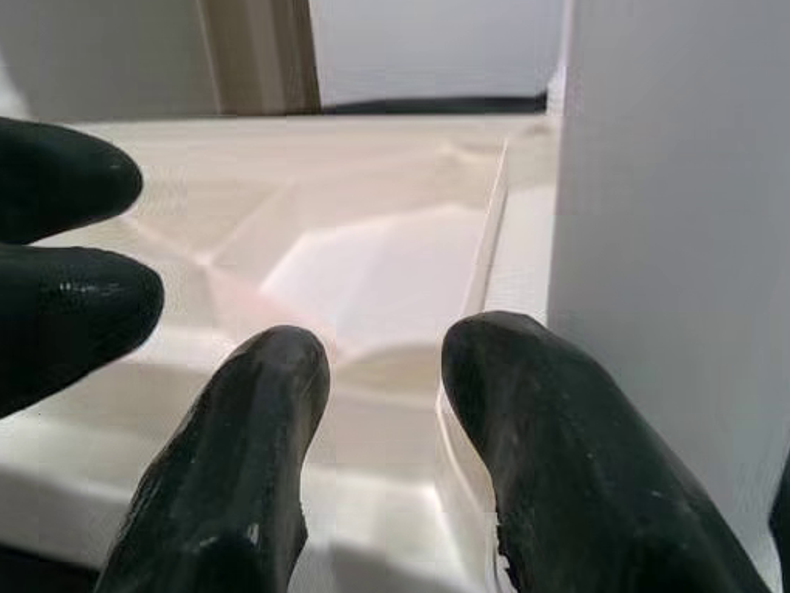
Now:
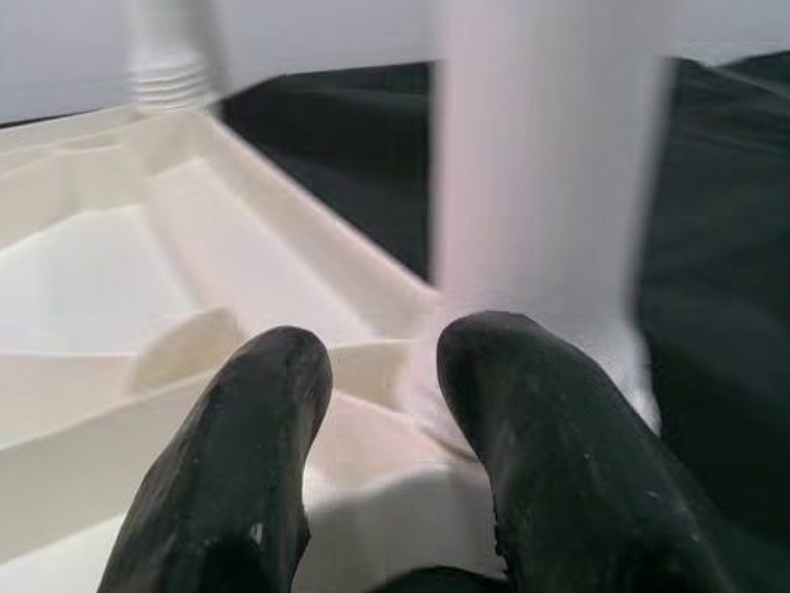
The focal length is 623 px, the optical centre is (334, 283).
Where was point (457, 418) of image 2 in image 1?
on the gripper
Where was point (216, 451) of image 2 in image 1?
on the gripper
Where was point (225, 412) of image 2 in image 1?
on the gripper
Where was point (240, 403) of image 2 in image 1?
on the gripper
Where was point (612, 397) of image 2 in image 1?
on the gripper
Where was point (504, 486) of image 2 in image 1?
on the gripper
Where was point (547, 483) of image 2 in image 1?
on the gripper
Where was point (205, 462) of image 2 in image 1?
on the gripper
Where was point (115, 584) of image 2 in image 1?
on the gripper
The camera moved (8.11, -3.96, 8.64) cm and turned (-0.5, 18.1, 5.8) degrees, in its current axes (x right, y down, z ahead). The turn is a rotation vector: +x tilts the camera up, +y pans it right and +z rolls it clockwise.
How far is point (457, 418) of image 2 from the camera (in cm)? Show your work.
Same point in image 1: it moves with the camera, so can't triangulate
Depth ≈ 9.4 cm
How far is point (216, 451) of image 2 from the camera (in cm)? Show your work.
Same point in image 1: it moves with the camera, so can't triangulate
Depth ≈ 6.5 cm
